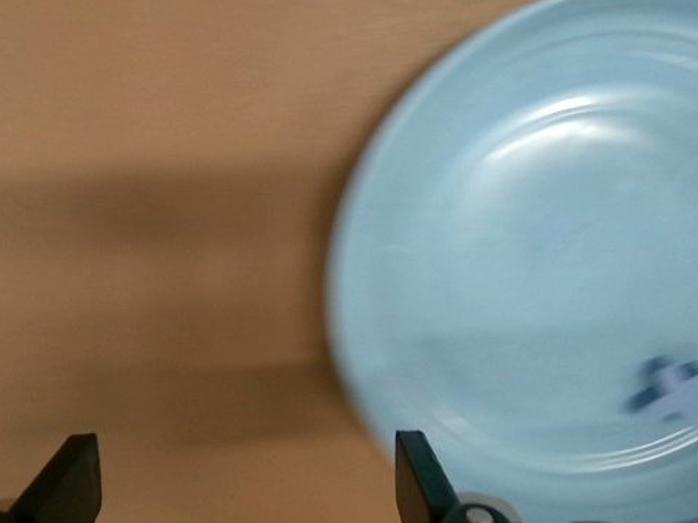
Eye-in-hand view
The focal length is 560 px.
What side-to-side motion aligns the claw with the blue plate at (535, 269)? right 105 millimetres
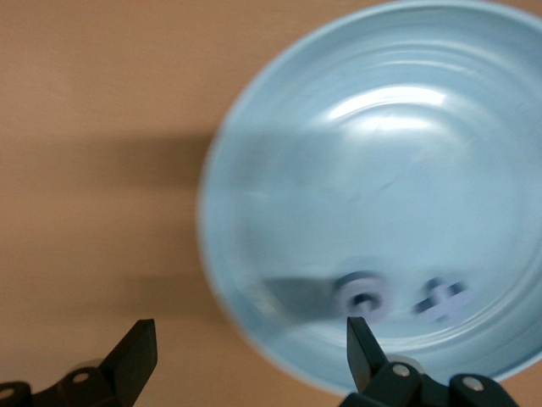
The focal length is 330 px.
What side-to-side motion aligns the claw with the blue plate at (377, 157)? right 64 millimetres
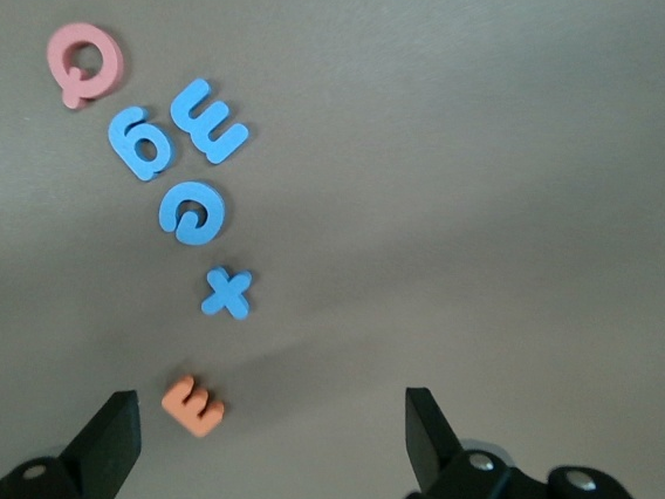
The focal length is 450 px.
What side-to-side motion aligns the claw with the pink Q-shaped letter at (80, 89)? left 93 millimetres
